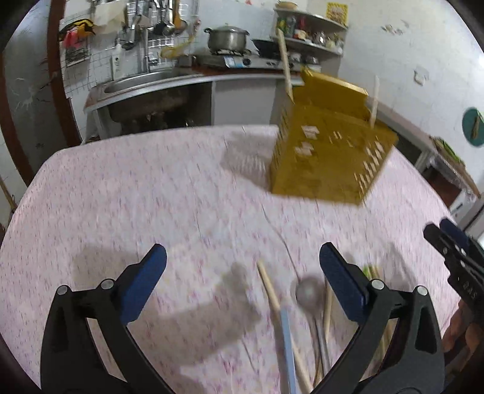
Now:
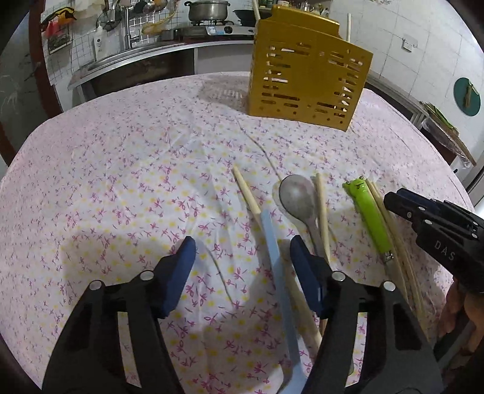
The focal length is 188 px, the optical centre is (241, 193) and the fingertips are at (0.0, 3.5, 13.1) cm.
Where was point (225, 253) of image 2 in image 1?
[251, 338]
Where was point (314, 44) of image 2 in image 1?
[342, 131]
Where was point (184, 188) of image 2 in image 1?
[216, 283]
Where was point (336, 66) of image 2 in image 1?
[360, 151]
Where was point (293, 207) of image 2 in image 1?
[305, 302]
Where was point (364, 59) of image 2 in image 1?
[388, 142]
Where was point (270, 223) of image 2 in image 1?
[287, 316]
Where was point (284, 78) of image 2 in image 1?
[310, 164]
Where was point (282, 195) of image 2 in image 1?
[298, 292]
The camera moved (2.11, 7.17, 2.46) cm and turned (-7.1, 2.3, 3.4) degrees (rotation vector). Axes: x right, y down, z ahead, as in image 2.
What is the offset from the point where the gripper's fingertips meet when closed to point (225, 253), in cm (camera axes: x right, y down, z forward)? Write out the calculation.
Match in image 1: (251, 338)
Lens distortion: too large to triangulate
Depth ~ 12.1 cm
Right of the camera ~ -1.1 cm
Down from the camera ~ 4.1 cm
Offset = (right, down, depth) - fingertips = (-1.1, 4.1, 12.1) - (0.0, 3.5, 13.1) = (-1.1, 0.6, -1.0) cm
Between the fingers? yes
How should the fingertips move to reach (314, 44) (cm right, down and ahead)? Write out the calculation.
Match in image 1: (342, 131)
Lens distortion: too large to triangulate
Depth ~ 15.1 cm
Right of the camera ~ 8.3 cm
Down from the camera ~ -17.0 cm
Offset = (right, down, depth) - fingertips = (8.3, -17.0, 15.1) - (0.0, 3.5, 13.1) = (8.3, -20.5, 2.0) cm
Between the fingers? no
